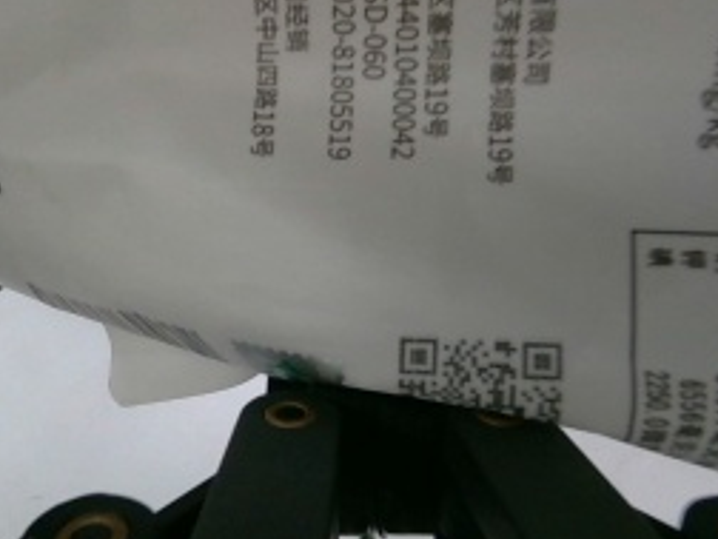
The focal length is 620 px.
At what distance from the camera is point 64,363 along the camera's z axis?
29.6 cm

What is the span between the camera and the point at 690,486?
0.571ft

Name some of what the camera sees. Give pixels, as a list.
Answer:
- packet [388, 155]

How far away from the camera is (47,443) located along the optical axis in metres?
0.253

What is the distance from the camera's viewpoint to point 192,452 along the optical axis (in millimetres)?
228

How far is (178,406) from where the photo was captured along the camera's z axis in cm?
25.0

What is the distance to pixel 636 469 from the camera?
7.15 inches
